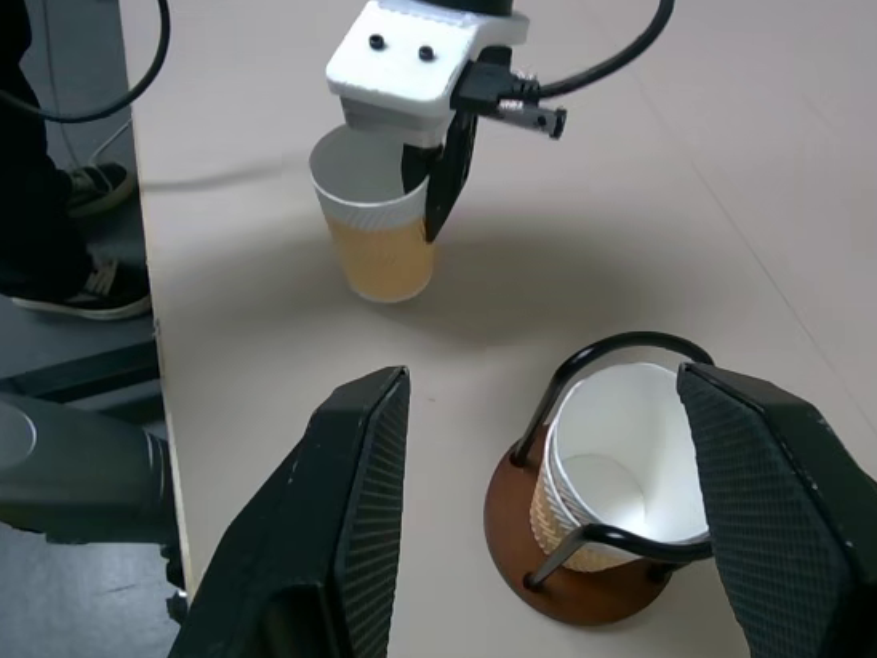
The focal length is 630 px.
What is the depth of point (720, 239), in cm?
43.7
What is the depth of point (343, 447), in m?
0.07
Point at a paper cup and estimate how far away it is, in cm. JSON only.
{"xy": [378, 223], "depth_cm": 31.1}
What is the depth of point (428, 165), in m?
0.30
